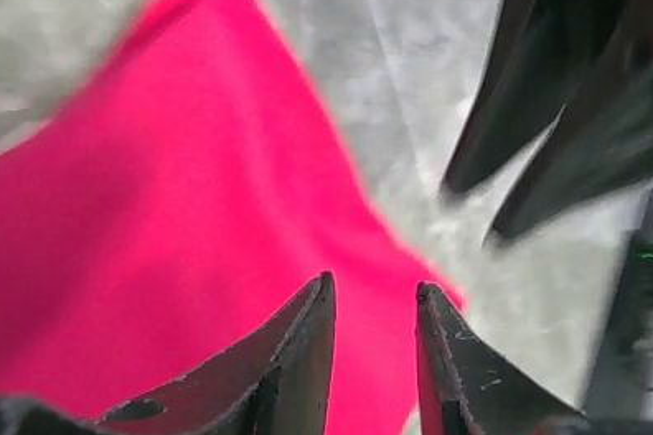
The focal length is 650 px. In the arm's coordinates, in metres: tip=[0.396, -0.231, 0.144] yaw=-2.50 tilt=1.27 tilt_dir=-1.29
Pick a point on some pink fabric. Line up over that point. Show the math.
Pink fabric: at (99, 256)
Spot straight below the gripper: (144, 314)
Error right in the image ≈ -0.017 m
Error up in the image ≈ 0.018 m
Image right, in the arm's axes = (cos(yaw), sin(yaw)) = (cos(-2.50), sin(-2.50)) = (-0.801, -0.598)
Image up, in the arm's axes = (-sin(yaw), cos(yaw)) = (0.598, -0.801)
Move = error right * image right + error up * image up = -0.017 * (-0.801, -0.598) + 0.018 * (0.598, -0.801) = (0.024, -0.004) m
New position = tip + move = (0.396, -0.231) + (0.024, -0.004) = (0.420, -0.235) m
Length of the move = sqrt(0.024^2 + (-0.004)^2) = 0.024 m
Lined up before the move (within 0.02 m)? 0.024 >= 0.02, so no
